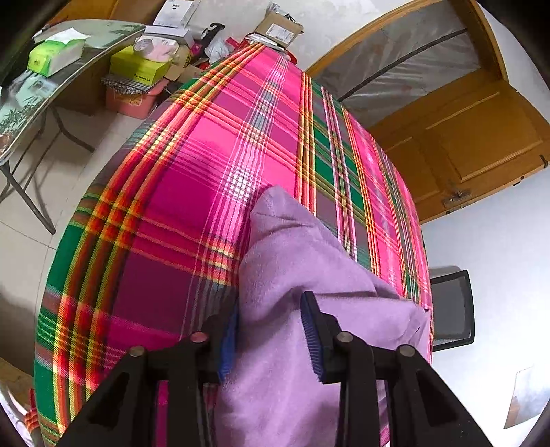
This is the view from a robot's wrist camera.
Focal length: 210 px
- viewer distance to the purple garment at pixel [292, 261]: 5.3 inches
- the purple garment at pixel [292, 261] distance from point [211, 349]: 3.1 inches
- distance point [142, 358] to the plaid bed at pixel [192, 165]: 5.0 inches
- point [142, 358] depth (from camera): 2.4 inches
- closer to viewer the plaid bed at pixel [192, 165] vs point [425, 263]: The plaid bed at pixel [192, 165]
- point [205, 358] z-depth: 2.6 inches
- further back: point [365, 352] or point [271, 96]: Point [271, 96]
